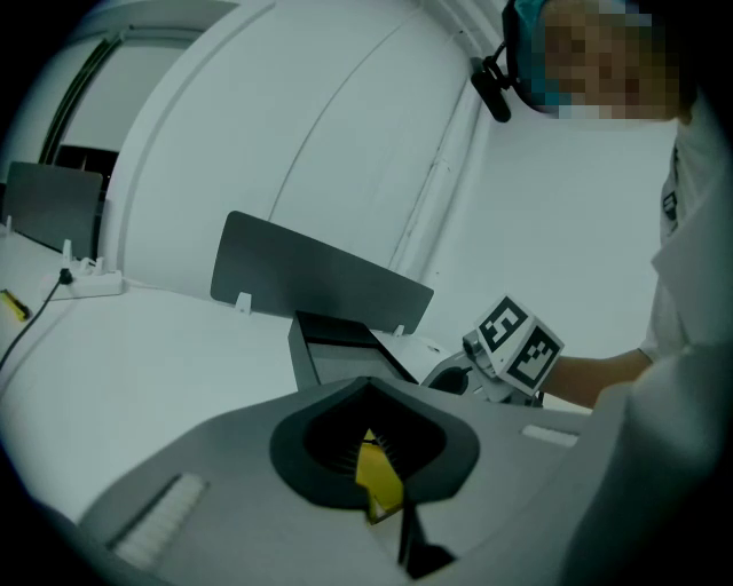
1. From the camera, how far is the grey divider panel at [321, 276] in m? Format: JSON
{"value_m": 0.493}
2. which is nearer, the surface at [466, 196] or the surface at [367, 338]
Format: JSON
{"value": "surface at [367, 338]"}
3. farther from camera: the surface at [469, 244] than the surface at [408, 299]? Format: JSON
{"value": true}
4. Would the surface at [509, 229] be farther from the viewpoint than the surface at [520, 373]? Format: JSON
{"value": true}
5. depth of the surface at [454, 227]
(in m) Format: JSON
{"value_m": 0.781}
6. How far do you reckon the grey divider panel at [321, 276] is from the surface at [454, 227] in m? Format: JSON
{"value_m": 0.696}
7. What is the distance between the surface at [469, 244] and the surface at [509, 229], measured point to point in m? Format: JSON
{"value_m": 0.231}
